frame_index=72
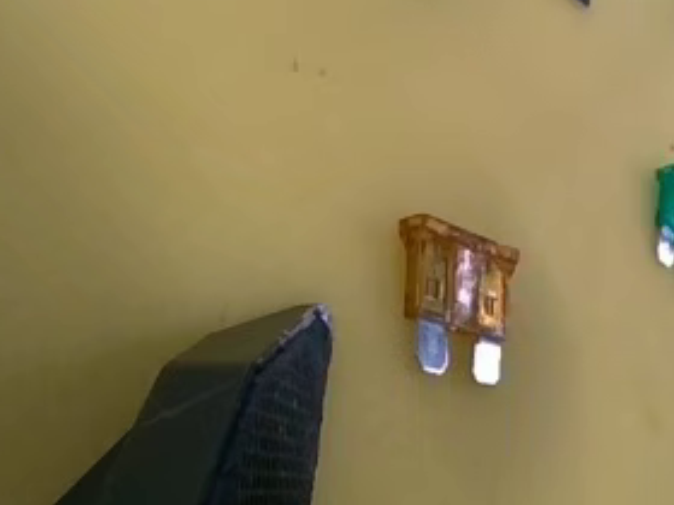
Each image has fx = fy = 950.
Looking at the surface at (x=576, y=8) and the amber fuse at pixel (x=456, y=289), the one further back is the surface at (x=576, y=8).
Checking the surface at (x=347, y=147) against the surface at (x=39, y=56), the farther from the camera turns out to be the surface at (x=347, y=147).
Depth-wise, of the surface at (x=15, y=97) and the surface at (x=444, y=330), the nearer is the surface at (x=15, y=97).
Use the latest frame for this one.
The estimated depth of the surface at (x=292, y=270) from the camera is 11cm.
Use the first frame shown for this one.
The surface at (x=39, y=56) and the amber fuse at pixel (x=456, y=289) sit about 5cm from each other.
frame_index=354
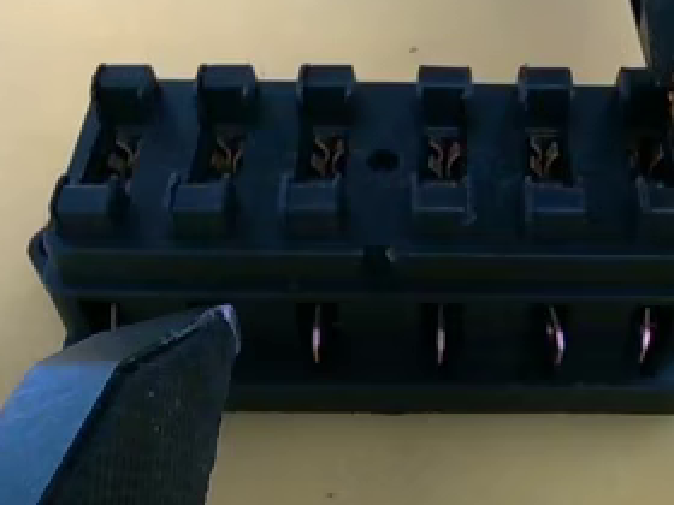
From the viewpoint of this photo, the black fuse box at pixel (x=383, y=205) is 14cm away.
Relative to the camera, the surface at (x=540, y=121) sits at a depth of 14cm.
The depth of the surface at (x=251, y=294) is 14cm.
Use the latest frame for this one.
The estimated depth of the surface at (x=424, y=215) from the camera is 13cm.
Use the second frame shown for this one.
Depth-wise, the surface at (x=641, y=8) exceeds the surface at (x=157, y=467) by 5cm.
